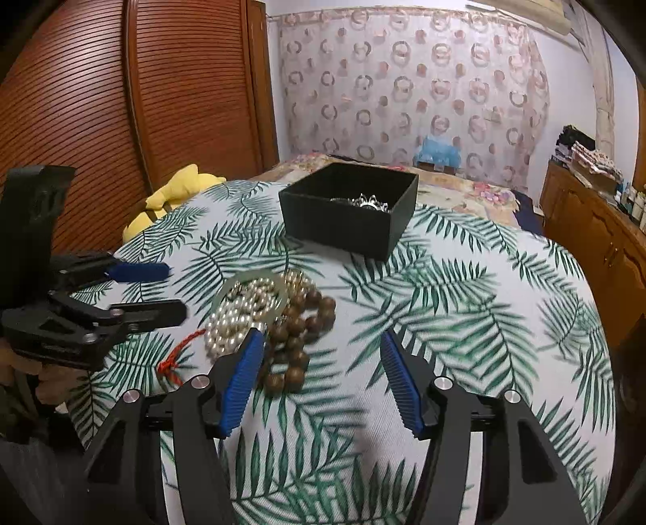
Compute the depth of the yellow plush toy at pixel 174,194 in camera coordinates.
647 millimetres.

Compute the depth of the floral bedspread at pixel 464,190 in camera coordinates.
1092 millimetres.

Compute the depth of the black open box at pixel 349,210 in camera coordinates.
228 millimetres.

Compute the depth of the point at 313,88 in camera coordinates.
1771 millimetres.

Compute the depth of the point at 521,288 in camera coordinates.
197 millimetres.

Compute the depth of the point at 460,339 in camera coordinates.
169 millimetres.

